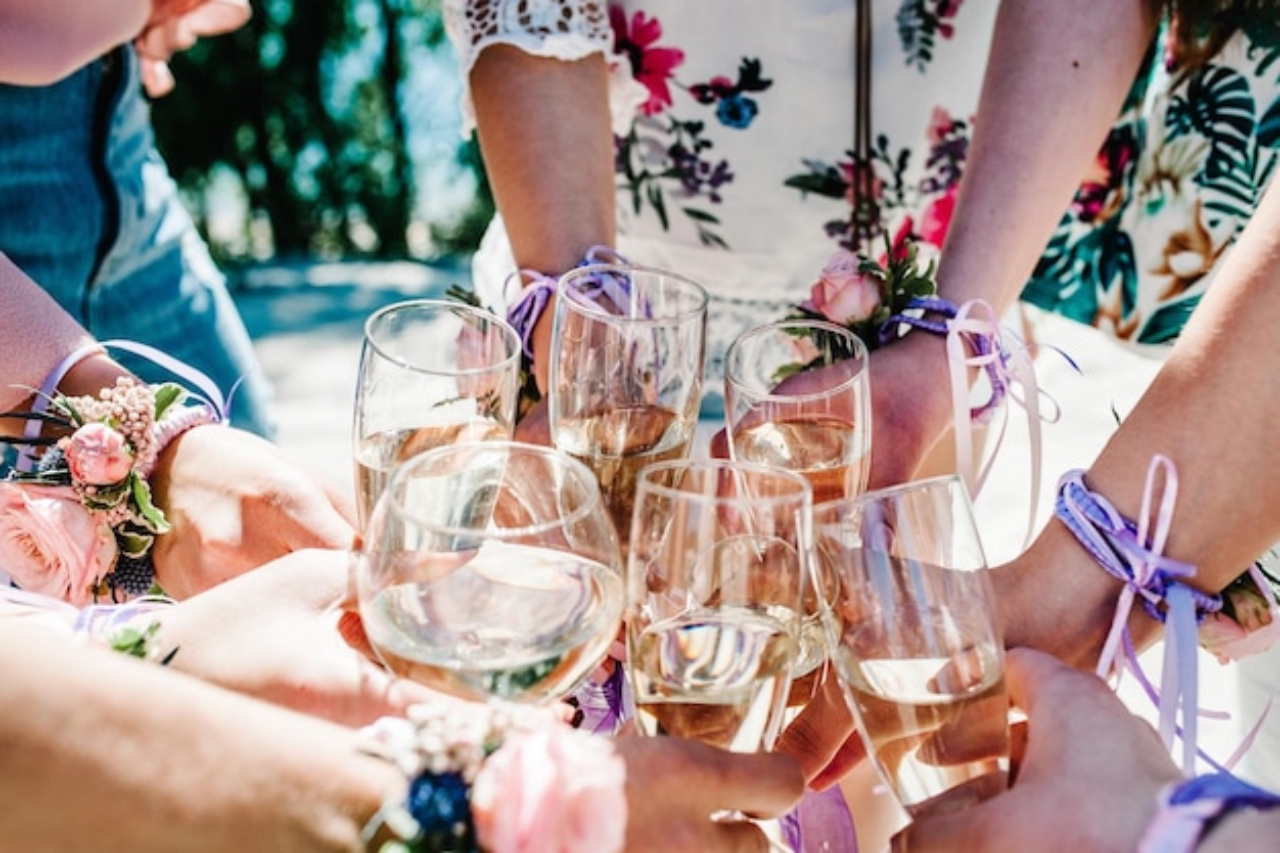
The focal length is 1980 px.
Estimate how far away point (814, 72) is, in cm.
95.6
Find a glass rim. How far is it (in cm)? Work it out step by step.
Location: (508, 451)
Edge pixels: (383, 489), (598, 485)
Size in the image = √((598 - 383)² + (489 - 485)²) = 215 px
Physical size ≈ 7.0 cm
Depth = focal length × physical size / size in the image = 1980 × 7.0 / 215 = 64.5 cm
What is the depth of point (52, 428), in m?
0.78
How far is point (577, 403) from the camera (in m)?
0.76
